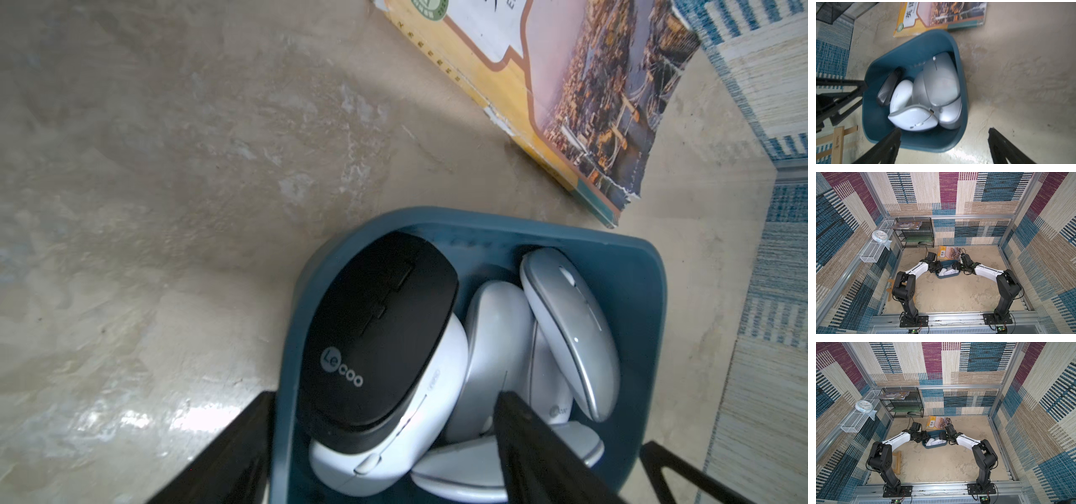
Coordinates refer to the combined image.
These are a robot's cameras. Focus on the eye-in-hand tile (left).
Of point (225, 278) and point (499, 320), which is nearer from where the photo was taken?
point (225, 278)

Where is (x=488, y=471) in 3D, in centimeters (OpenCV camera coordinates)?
(4.8, 10.4, 13.7)

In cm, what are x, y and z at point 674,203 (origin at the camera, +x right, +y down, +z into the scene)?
(33.0, -4.4, 32.7)

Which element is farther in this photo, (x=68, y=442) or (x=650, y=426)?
(x=650, y=426)

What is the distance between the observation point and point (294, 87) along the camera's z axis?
0.131 metres

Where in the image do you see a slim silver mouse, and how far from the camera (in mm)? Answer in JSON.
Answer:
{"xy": [568, 331], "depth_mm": 158}

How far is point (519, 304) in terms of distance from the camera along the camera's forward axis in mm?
171

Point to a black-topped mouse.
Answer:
[376,331]

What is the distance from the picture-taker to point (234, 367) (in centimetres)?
13.3

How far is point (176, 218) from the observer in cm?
11.7

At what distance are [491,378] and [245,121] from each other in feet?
0.567

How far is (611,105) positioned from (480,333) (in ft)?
0.676

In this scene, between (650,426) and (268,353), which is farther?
(650,426)

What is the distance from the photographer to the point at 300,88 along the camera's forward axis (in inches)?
5.22

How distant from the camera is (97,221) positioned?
4.18 inches

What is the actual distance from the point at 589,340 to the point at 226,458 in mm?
179

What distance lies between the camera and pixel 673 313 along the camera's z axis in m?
0.361

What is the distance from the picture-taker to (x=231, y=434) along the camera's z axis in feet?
0.240
